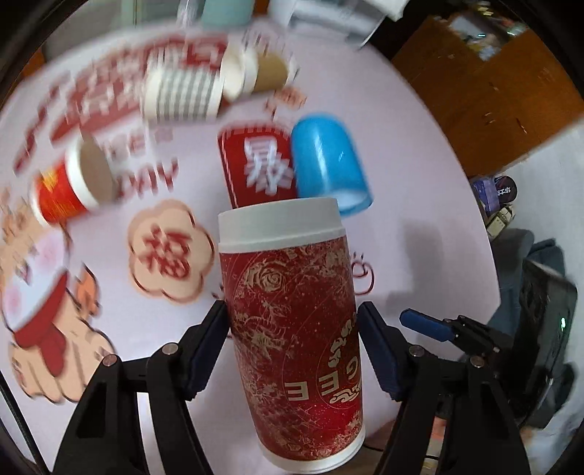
Before the grasp: does the white lid fit within a 0.01 metres grip aperture? True or false?

false

Tell me the actual length of the white lid.

0.058 metres

